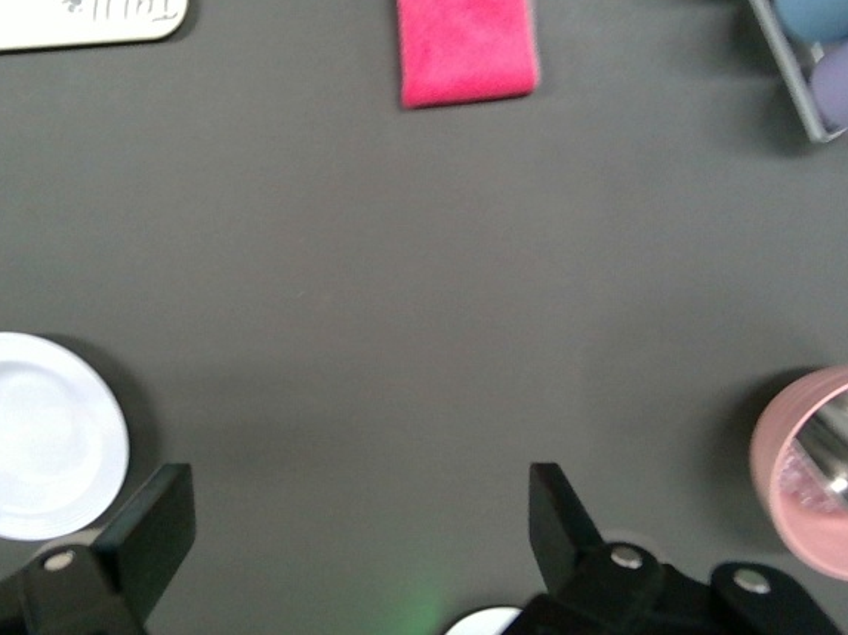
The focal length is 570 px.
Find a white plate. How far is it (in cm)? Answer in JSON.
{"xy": [18, 428], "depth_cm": 59.2}
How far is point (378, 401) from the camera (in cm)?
58.2
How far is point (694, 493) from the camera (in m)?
0.589
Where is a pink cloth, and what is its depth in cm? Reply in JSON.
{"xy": [465, 6], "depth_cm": 48.9}
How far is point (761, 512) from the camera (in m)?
0.591
